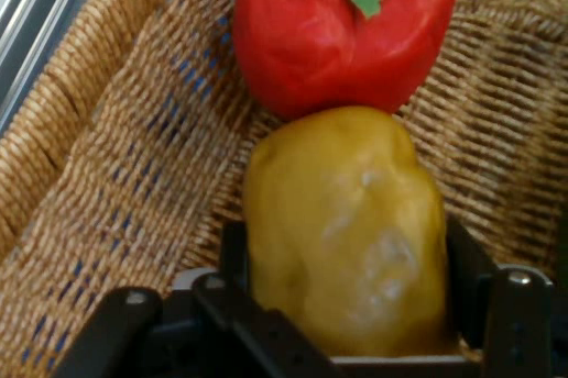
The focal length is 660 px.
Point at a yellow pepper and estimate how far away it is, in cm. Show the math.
Position in the image: (346, 225)
Edges: (249, 238), (443, 228)
Size in pixels = sqrt((443 - 249)^2 + (238 - 228)^2) = 194 px
Actual size ≈ 4.6 cm
Distance from the camera = focal length * actual size / size in pixels = 660 * 4.6 / 194 = 15.6 cm
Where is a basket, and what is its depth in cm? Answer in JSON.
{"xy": [107, 188], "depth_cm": 22.2}
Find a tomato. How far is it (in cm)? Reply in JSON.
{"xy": [315, 51], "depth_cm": 19.2}
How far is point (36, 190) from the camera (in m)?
0.19
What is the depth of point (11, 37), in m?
0.34
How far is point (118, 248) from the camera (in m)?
0.23
